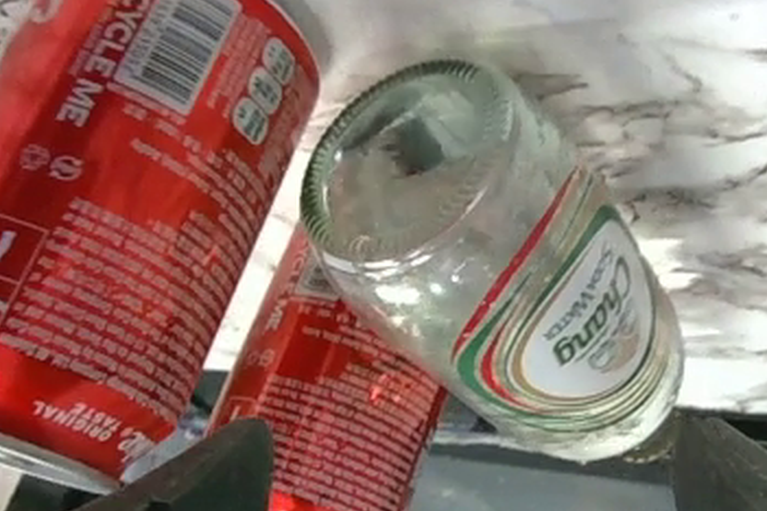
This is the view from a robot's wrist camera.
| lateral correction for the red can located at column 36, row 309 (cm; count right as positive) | -8.0 |
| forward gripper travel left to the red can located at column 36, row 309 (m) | 0.021 |
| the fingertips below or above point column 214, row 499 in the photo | above |
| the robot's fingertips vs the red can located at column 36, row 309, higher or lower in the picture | lower |
